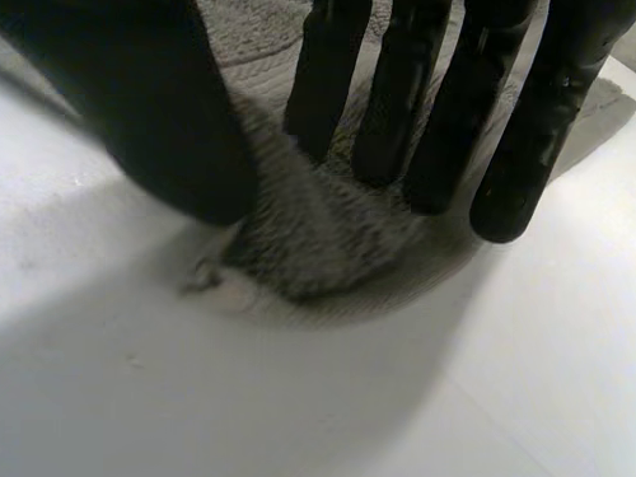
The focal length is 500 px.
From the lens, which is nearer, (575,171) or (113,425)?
(113,425)

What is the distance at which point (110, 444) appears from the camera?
0.088 meters

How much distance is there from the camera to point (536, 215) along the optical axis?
18.9cm

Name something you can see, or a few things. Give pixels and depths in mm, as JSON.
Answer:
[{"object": "table", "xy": [579, 377], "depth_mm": 139}]

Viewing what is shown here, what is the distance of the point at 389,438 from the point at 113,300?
0.212ft

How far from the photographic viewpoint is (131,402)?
0.309 ft

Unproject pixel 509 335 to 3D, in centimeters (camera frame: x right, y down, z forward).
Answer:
(5.4, 2.7, 14.0)

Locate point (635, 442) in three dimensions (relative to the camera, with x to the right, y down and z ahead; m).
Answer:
(0.086, 0.055, 0.131)

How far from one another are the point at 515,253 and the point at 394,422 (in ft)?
0.276

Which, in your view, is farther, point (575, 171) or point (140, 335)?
point (575, 171)

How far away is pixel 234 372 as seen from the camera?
105 mm

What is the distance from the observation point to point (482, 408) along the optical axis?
120 mm

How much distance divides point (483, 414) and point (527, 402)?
0.015 metres

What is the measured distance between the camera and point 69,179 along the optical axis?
0.121 meters

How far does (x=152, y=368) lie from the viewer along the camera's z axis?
10.0 centimetres

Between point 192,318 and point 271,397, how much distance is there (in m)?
0.024

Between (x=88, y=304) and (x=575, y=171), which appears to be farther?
(x=575, y=171)

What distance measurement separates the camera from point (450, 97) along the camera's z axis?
0.136m
